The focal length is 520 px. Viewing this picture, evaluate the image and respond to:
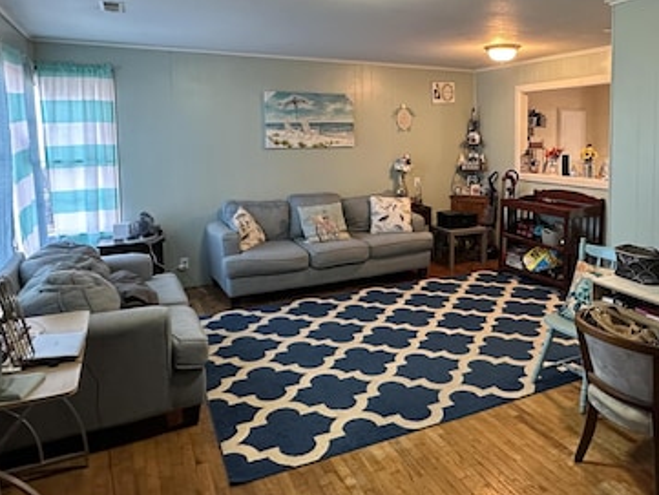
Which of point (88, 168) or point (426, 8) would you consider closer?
point (426, 8)

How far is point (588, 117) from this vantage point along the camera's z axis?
6.15 metres

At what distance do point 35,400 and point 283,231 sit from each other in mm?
3868

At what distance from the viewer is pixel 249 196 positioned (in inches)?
231

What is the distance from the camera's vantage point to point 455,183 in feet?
22.0

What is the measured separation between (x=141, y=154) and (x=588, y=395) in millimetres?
4549

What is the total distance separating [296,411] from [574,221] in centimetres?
325

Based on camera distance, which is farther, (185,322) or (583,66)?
(583,66)

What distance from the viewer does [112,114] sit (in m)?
5.15

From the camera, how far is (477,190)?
645cm

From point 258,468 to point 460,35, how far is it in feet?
11.4

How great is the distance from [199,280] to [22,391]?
3.87 m

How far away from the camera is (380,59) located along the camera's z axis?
5.73 metres

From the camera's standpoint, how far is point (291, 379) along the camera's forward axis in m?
3.60

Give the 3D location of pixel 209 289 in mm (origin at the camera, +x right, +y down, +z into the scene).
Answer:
(-1158, 376, 5699)

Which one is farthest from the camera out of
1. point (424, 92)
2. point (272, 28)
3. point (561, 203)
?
point (424, 92)

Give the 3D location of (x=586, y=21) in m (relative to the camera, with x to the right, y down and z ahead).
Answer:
(1.91, -1.68, 3.46)

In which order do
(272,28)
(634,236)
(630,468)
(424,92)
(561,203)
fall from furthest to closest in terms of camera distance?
1. (424,92)
2. (561,203)
3. (272,28)
4. (634,236)
5. (630,468)

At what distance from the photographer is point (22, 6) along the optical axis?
375 centimetres

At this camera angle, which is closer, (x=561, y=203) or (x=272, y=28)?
(x=272, y=28)

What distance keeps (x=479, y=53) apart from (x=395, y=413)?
3.75 meters

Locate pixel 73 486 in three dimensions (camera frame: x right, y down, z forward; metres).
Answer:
(-1.12, 1.05, 2.82)

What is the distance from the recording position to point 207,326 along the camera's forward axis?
183 inches
